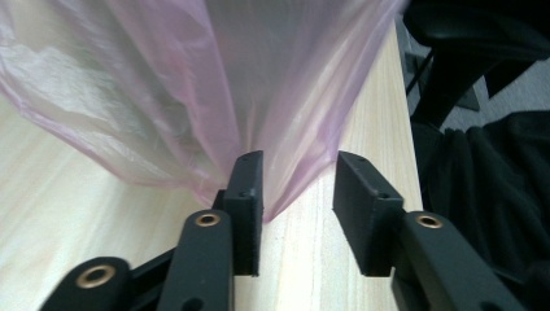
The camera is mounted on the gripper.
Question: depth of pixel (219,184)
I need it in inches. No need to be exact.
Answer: 7

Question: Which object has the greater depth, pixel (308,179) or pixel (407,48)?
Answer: pixel (407,48)

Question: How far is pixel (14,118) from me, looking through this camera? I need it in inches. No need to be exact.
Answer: 8

